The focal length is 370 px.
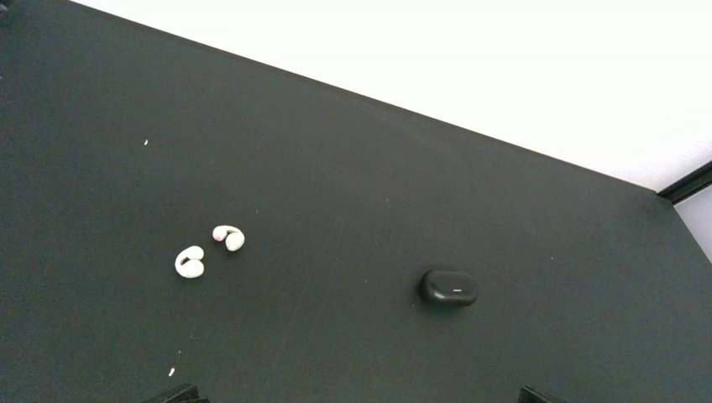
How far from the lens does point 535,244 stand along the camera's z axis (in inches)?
19.59

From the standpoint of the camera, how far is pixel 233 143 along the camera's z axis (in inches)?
16.08

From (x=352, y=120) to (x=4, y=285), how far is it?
392 millimetres

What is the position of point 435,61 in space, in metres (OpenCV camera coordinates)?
(0.110, -0.206, 0.526)

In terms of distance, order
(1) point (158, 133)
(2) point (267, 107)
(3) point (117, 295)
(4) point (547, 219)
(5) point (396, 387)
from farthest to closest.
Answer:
(4) point (547, 219) → (2) point (267, 107) → (1) point (158, 133) → (5) point (396, 387) → (3) point (117, 295)

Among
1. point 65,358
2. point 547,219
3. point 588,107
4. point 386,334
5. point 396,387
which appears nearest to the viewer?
point 65,358

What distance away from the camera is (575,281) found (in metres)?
0.484

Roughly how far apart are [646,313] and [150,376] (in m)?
0.599

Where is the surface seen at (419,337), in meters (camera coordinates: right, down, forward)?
(0.058, 0.128, 0.352)

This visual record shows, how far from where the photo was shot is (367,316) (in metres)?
0.345

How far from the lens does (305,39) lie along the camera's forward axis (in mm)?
499

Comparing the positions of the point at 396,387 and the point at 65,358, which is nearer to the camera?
the point at 65,358

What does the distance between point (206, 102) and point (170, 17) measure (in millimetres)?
149

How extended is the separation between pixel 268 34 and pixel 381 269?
352 millimetres

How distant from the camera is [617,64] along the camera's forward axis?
20.78 inches

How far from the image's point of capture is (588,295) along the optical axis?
477 millimetres

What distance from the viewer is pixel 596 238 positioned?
563 millimetres

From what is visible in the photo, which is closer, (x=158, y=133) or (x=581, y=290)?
(x=158, y=133)

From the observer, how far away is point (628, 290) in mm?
516

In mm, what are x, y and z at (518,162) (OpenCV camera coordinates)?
(266, -70, 607)

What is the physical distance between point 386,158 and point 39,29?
424 millimetres

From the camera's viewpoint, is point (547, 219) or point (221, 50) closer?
point (221, 50)

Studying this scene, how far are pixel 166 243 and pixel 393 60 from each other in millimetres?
385
